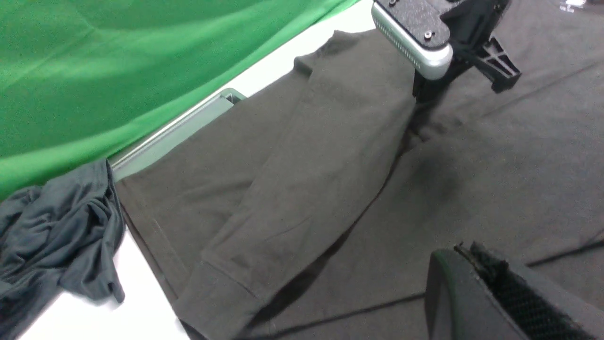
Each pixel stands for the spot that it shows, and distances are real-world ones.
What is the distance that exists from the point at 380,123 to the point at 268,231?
187 mm

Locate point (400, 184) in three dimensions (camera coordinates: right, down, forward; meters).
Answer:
(0.102, 0.010, 0.448)

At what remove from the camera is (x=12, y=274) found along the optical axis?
1.447 ft

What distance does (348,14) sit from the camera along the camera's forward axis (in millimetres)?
688

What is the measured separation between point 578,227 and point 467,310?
35.1cm

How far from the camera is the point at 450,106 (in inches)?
19.68

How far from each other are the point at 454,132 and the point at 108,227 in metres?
0.396

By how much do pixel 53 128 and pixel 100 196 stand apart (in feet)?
0.373

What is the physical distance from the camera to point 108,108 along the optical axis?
552 mm

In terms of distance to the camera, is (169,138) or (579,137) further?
(169,138)

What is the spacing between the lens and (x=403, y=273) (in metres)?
0.384

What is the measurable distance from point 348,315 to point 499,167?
212 millimetres

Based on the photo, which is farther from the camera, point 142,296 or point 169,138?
point 169,138

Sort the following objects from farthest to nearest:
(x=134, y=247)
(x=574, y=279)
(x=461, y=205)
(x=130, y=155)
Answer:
(x=130, y=155) > (x=134, y=247) > (x=461, y=205) > (x=574, y=279)

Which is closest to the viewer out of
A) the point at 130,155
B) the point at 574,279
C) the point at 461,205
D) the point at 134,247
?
the point at 574,279

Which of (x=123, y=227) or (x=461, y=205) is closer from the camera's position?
(x=461, y=205)

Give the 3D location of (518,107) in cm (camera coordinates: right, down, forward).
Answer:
(23.8, -7.4, 47.3)

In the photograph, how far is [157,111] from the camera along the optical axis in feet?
1.952

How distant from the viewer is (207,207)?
0.489m

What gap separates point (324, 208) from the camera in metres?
0.448

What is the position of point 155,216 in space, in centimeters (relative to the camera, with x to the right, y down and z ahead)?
(-17.3, 4.8, 49.9)

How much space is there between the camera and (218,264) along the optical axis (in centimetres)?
43.5

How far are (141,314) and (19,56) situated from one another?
311 mm
